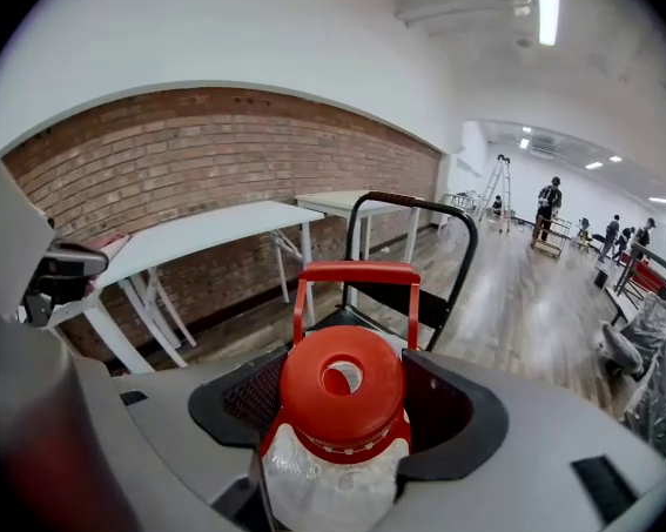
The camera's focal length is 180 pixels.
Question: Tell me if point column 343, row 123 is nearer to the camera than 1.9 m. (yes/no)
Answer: Yes

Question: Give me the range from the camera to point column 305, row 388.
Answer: 7.5 cm

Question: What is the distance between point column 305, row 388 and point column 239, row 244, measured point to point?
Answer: 118.5 cm

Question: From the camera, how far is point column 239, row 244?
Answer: 108.0 cm

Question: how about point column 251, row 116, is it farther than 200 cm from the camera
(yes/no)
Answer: No

